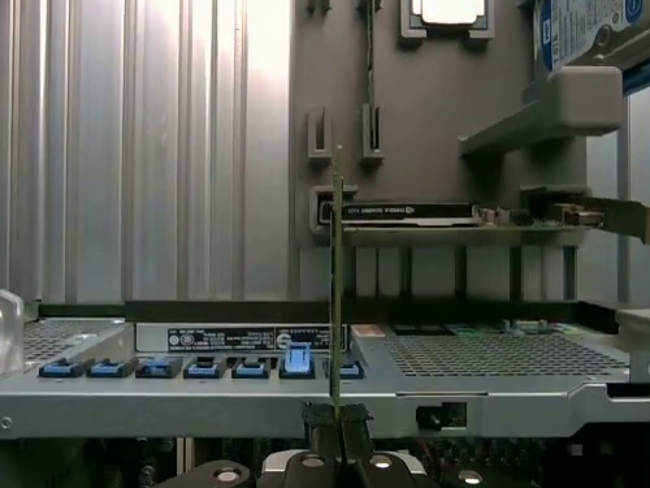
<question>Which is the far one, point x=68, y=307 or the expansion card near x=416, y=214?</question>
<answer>point x=68, y=307</answer>
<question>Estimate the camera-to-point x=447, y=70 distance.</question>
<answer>358 mm</answer>
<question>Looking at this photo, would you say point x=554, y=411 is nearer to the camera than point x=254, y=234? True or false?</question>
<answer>true</answer>
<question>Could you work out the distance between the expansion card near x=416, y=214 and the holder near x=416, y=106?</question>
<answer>108 mm</answer>
